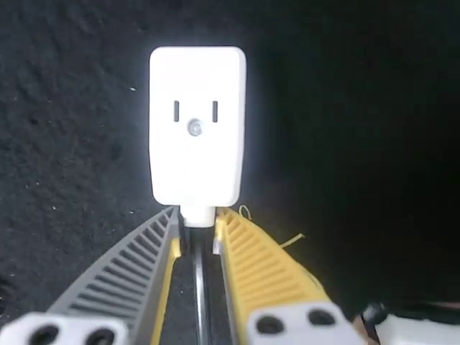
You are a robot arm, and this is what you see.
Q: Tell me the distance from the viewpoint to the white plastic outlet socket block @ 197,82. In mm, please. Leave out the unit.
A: 106
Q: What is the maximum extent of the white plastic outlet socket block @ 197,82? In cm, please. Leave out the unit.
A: 6.2
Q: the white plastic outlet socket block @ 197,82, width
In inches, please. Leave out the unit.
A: 1.2
